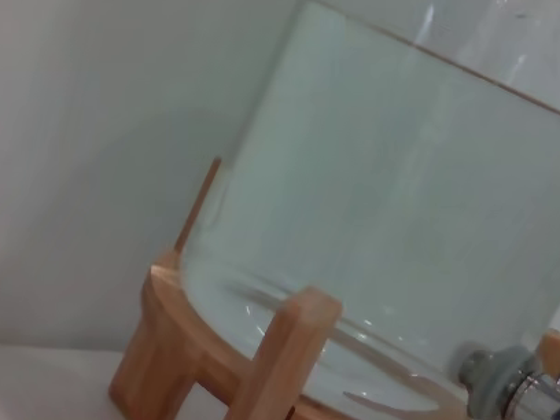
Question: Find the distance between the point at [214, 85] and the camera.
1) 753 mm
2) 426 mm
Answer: 2) 426 mm

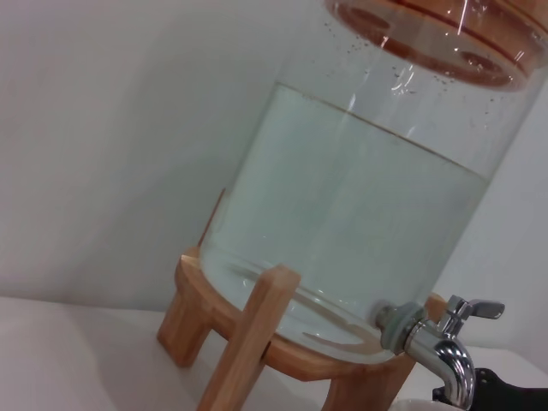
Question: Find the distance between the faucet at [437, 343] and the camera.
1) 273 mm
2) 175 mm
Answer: 1) 273 mm

